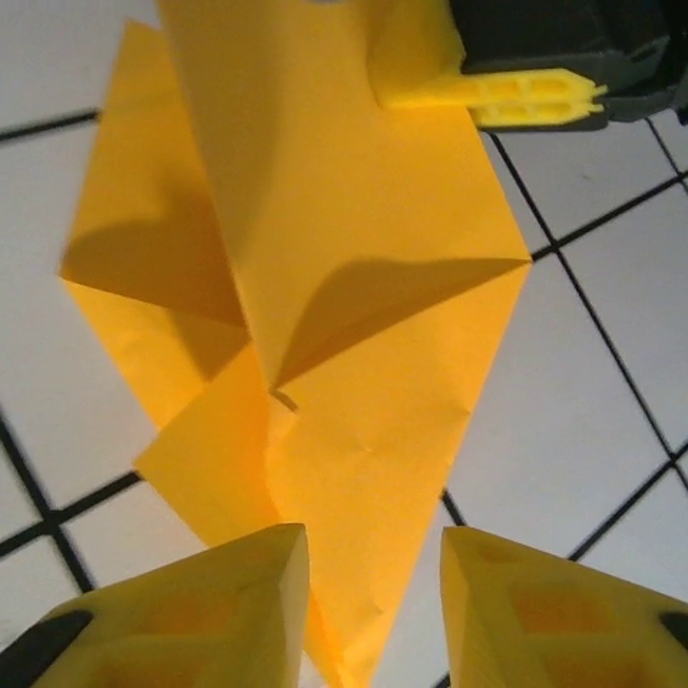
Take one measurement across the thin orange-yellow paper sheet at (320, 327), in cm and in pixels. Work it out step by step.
Actual size ≈ 12.3 cm
Opposite edges: (72, 233), (479, 388)
Size in pixels = √((479 - 72)² + (388 - 233)²) = 436 px
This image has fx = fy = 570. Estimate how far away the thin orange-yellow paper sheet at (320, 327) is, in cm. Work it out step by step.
Distance from the camera = focal length × actual size / size in pixels = 570 × 12.3 / 436 = 16.1 cm
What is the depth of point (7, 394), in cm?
14.2
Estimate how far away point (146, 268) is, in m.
0.163
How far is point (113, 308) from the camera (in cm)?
15.7
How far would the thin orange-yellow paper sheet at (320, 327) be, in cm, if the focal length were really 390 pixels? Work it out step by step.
Distance from the camera = focal length × actual size / size in pixels = 390 × 12.3 / 436 = 11.0 cm
